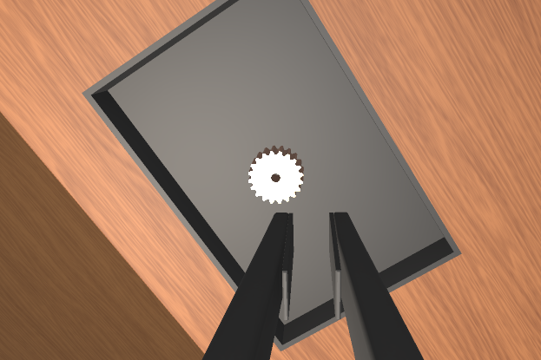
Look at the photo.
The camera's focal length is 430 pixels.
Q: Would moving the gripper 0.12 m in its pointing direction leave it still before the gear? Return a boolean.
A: true
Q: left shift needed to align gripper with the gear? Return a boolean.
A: true
